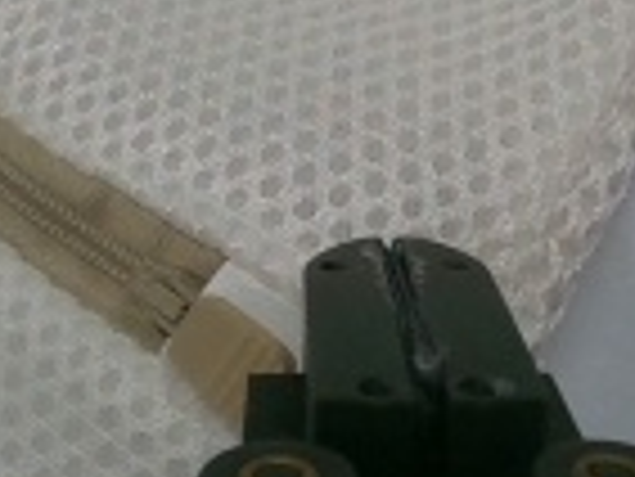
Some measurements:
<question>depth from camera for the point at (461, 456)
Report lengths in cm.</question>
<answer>about 7.5 cm</answer>
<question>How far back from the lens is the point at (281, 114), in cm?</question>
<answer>about 12.1 cm</answer>
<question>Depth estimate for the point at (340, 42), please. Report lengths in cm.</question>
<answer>about 12.6 cm</answer>
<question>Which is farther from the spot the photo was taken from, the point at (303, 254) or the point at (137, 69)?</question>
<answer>the point at (137, 69)</answer>
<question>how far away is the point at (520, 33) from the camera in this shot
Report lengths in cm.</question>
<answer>about 11.6 cm</answer>
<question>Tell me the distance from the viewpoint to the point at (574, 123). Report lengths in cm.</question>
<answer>about 10.5 cm</answer>
